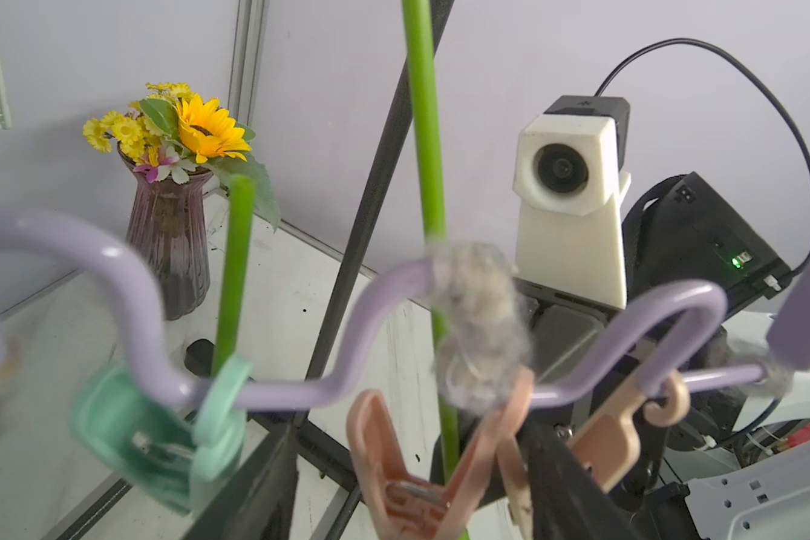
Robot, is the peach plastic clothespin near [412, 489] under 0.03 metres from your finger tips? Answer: yes
